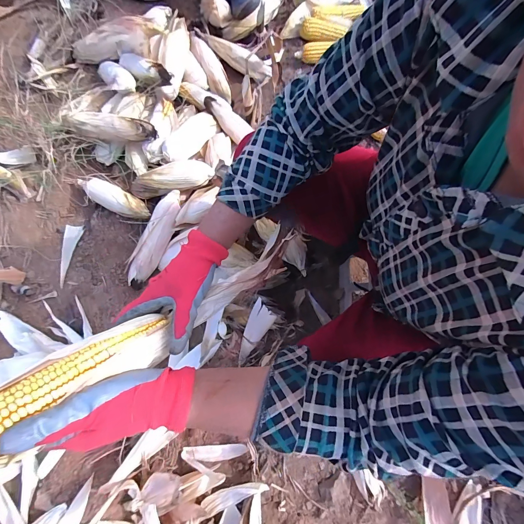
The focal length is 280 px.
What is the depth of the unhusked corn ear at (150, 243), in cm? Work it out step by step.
Edges: (179, 190), (131, 284)
Real size ≈ 26.5 cm
Apparent size = √((179 − 131)² + (284 − 190)²) = 106 px
Depth = focal length × real size ÷ apparent size = 280 × 26.5 ÷ 106 = 70.0 cm
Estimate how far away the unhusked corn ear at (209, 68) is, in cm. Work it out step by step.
Edges: (194, 33), (229, 103)
Real size ≈ 24.6 cm
Apparent size = √((229 − 194)² + (103 − 33)²) = 78 px
Depth = focal length × real size ÷ apparent size = 280 × 24.6 ÷ 78 = 88.3 cm
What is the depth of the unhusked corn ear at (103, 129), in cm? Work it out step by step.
Edges: (62, 120), (156, 134)
Real size ≈ 25.1 cm
Apparent size = √((156 − 62)² + (134 − 120)²) = 95 px
Depth = focal length × real size ÷ apparent size = 280 × 25.1 ÷ 95 = 74.0 cm
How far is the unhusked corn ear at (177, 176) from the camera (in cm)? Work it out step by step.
Edges: (131, 186), (213, 169)
Real size ≈ 21.8 cm
Apparent size = √((213 − 131)² + (186 − 169)²) = 84 px
Depth = focal length × real size ÷ apparent size = 280 × 21.8 ÷ 84 = 72.7 cm
